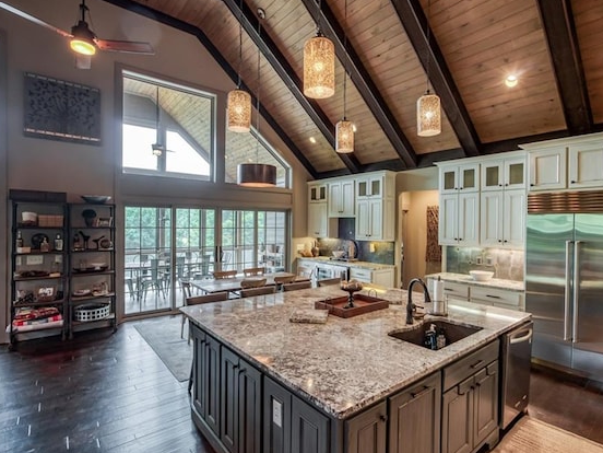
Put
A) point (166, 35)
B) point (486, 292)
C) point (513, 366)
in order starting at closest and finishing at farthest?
point (513, 366), point (486, 292), point (166, 35)

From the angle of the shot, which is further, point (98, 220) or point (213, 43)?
point (213, 43)

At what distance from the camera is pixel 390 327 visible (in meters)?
2.42

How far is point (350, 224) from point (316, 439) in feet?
19.8

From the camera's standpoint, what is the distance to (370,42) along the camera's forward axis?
458 centimetres

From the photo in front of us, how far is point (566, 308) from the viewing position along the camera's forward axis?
11.7 feet

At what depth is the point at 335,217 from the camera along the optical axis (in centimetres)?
738

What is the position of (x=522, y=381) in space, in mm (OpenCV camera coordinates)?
(1912, 1332, 2726)

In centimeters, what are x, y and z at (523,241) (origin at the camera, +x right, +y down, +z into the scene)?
(294, 19, 417)

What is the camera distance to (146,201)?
19.5 ft

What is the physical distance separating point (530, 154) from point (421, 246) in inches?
116

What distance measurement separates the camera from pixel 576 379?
3.52m

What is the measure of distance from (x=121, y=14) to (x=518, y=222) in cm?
697

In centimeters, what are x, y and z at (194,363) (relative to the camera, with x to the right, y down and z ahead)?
(-87, 113, 276)

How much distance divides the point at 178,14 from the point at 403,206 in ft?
17.8

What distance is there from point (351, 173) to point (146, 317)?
4.94 metres

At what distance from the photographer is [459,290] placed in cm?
455

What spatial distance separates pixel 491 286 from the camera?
13.8 feet

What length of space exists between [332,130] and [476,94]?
8.84 feet

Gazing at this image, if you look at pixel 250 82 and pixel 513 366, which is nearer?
pixel 513 366

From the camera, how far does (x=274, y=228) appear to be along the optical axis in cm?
773

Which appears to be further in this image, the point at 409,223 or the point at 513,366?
the point at 409,223

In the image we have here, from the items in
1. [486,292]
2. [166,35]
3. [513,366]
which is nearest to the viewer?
[513,366]
